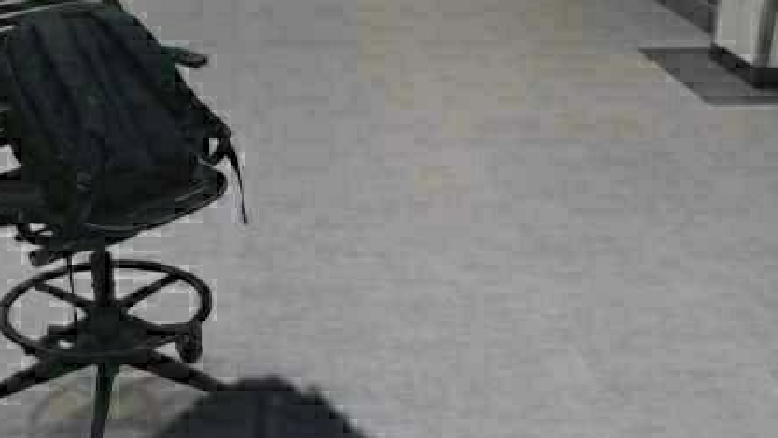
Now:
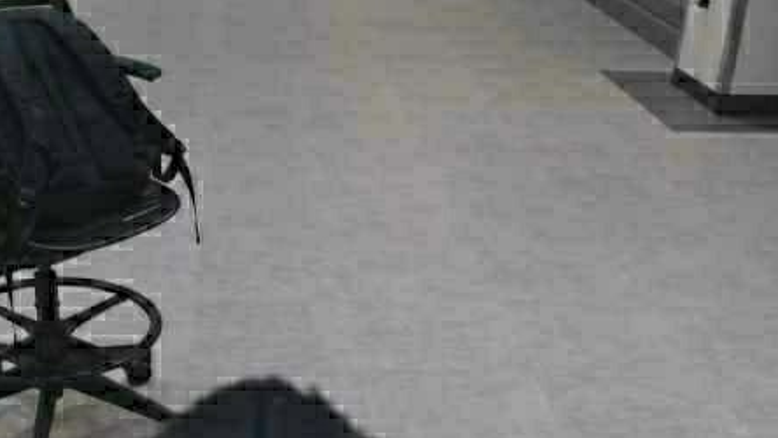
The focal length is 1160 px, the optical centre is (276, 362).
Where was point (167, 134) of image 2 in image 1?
[213, 119]
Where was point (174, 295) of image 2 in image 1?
[223, 275]
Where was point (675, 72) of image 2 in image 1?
[712, 47]
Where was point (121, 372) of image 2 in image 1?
[174, 348]
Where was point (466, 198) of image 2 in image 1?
[506, 176]
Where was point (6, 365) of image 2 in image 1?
[64, 344]
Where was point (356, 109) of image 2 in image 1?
[395, 93]
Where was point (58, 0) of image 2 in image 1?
out of view
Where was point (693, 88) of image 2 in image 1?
[730, 61]
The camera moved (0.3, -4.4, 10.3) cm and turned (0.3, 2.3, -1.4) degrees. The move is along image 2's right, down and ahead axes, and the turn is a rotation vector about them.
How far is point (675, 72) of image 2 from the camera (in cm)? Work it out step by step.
Match in image 1: (712, 47)
Lens distortion: small
Without the rotation = (712, 47) rotated by (-0.3, -2.3, 1.4) degrees = (666, 68)
Disparity in x = 666 - 675 = -9 px, too small to triangulate
Estimated depth ≈ 530.4 cm
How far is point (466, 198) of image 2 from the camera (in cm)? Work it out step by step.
Match in image 1: (506, 176)
Lens distortion: small
Without the rotation = (506, 176) rotated by (-0.3, -2.3, 1.4) degrees = (462, 189)
Disparity in y = 189 - 198 = -9 px, too small to triangulate
Estimated depth ≈ 379.1 cm
